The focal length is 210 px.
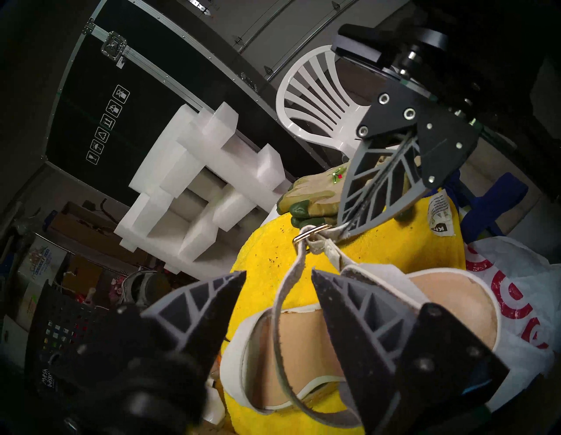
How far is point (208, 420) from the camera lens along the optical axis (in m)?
0.212

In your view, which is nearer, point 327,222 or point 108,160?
point 327,222

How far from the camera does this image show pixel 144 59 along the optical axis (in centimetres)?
75.6

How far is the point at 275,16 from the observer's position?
2098 mm

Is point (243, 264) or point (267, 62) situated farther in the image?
point (267, 62)

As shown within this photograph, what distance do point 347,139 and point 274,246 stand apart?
0.914m

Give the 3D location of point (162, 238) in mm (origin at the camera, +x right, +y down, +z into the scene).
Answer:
(-580, 113, 1020)

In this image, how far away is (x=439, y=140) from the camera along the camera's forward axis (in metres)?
0.094

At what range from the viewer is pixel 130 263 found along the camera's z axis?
216.6 cm

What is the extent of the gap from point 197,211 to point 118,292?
1.357m

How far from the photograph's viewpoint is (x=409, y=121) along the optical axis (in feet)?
0.338

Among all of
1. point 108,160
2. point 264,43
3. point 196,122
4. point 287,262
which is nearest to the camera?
point 287,262

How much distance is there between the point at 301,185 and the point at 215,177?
0.891m

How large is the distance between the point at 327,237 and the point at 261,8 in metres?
3.047

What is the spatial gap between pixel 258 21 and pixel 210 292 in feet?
10.071

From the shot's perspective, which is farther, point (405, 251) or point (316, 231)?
point (405, 251)

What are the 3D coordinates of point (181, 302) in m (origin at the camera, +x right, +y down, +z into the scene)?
(-0.038, 0.034, 0.079)

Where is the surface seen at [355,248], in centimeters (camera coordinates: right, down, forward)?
(8.1, 3.5, 22.4)

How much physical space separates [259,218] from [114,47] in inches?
40.98

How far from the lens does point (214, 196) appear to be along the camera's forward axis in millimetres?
1133

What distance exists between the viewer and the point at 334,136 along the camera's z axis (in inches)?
42.83

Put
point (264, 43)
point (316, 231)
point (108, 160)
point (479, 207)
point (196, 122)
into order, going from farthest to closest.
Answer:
1. point (264, 43)
2. point (108, 160)
3. point (196, 122)
4. point (479, 207)
5. point (316, 231)

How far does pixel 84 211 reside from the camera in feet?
7.341
